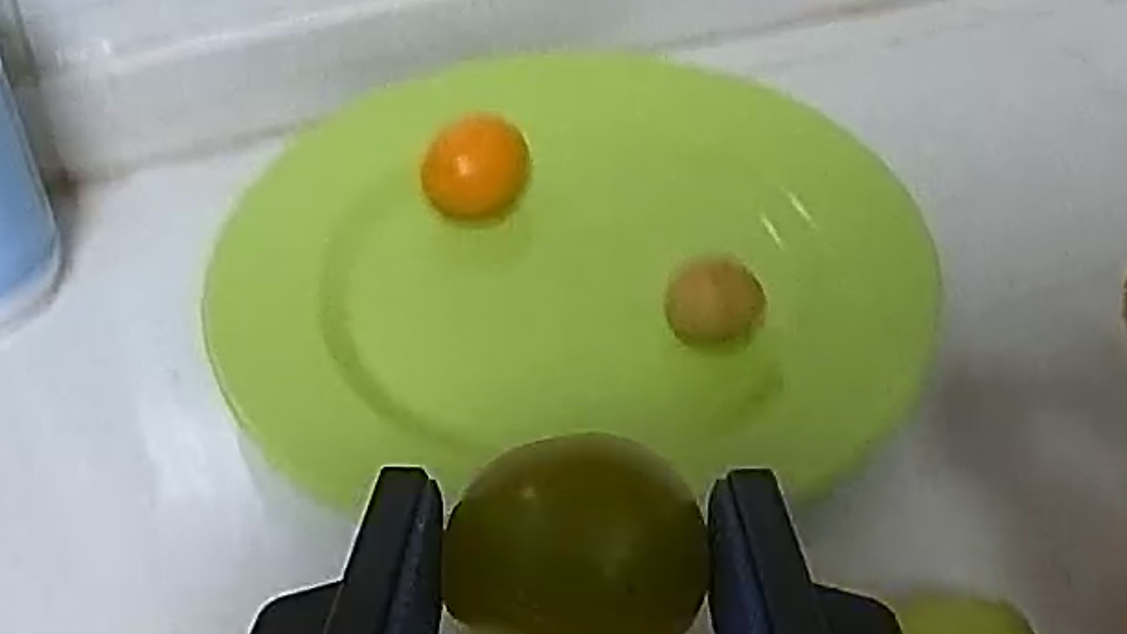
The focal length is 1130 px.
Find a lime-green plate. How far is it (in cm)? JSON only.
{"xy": [377, 329], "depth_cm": 33.2}
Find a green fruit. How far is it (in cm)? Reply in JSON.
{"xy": [570, 554], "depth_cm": 10.8}
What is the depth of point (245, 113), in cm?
41.4
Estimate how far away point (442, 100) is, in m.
0.40
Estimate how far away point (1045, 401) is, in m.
0.31
